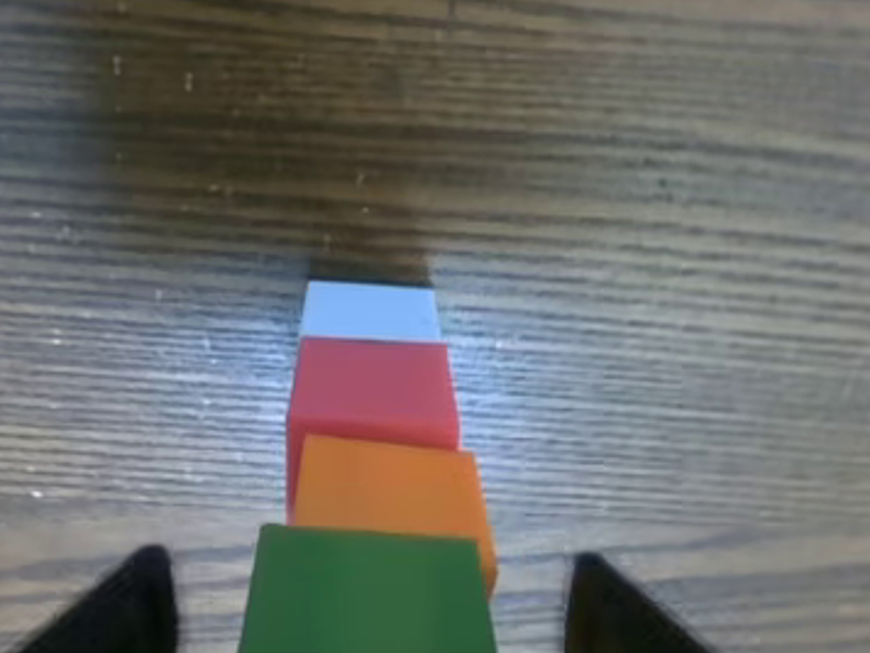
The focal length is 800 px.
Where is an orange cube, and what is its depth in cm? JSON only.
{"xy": [382, 487], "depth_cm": 10.5}
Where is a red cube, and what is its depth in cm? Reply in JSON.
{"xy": [372, 387], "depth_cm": 12.8}
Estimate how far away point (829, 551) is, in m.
0.194
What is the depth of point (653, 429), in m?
0.179
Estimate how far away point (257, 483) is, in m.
0.185
